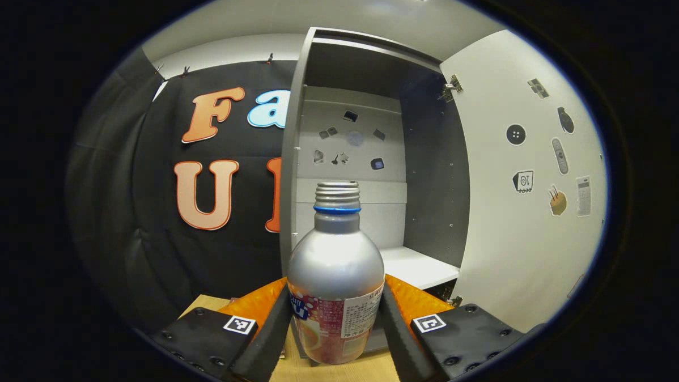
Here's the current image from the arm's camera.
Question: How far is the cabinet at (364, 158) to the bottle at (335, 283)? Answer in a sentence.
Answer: From the cabinet at (364, 158) to the bottle at (335, 283) it is 485 millimeters.

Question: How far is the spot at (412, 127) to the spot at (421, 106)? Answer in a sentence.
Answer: From the spot at (412, 127) to the spot at (421, 106) it is 86 millimeters.

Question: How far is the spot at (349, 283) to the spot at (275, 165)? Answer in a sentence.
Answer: From the spot at (349, 283) to the spot at (275, 165) it is 570 millimeters.

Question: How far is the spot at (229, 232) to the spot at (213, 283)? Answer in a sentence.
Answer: From the spot at (229, 232) to the spot at (213, 283) it is 322 millimeters.

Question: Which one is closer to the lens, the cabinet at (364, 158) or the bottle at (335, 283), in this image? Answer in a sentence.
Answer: In this photo, of the cabinet at (364, 158) and the bottle at (335, 283), the one closer to the camera is the bottle.

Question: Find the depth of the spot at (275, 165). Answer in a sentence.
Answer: Seen from the camera, the spot at (275, 165) lies at a depth of 585 millimeters.

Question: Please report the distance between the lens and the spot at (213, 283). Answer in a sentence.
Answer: The camera sees the spot at (213, 283) at a depth of 546 millimeters.

